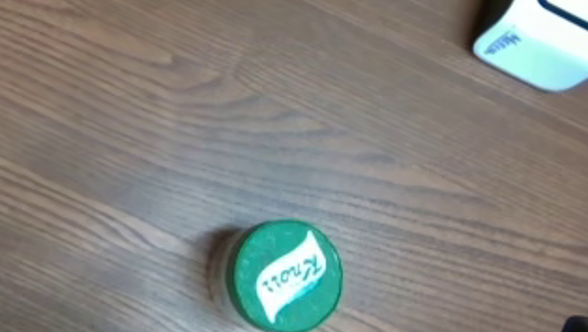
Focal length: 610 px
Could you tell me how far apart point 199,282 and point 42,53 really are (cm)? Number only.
19.8
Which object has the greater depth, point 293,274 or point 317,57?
point 317,57
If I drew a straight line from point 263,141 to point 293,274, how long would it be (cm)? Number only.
13.1
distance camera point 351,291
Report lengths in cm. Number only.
45.6
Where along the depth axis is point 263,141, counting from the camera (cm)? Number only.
45.6
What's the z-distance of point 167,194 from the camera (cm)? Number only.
42.5
